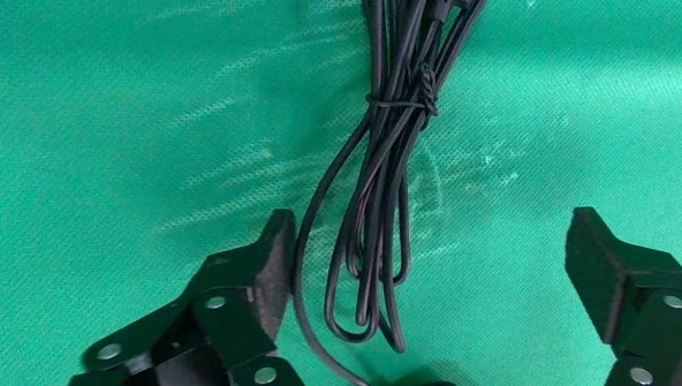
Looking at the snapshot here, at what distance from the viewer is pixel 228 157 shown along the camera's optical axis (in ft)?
0.518

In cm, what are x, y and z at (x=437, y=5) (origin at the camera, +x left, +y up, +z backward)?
(-2.8, 5.5, -14.6)

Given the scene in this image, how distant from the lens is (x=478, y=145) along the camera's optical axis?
16.9cm

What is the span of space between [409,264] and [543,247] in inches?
2.11

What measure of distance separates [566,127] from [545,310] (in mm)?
72

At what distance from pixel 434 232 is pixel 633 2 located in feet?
0.349

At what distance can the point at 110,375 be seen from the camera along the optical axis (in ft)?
0.308

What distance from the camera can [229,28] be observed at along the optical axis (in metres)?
0.150

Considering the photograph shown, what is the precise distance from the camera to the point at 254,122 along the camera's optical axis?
0.157 meters

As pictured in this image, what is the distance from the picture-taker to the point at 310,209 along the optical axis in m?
0.161

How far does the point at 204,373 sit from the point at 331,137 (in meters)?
0.081

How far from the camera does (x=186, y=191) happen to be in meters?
0.158

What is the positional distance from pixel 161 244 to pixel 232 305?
6.2cm

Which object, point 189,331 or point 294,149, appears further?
point 294,149

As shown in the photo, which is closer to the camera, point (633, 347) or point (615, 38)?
point (633, 347)

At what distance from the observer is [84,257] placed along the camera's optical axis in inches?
6.22

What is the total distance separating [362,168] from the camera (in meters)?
0.157

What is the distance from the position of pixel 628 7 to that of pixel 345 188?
0.118m

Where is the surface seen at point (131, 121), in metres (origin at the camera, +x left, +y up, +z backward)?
(0.059, 0.020, -0.152)

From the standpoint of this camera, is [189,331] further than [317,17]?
No

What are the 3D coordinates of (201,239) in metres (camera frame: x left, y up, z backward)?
(0.043, -0.014, -0.162)
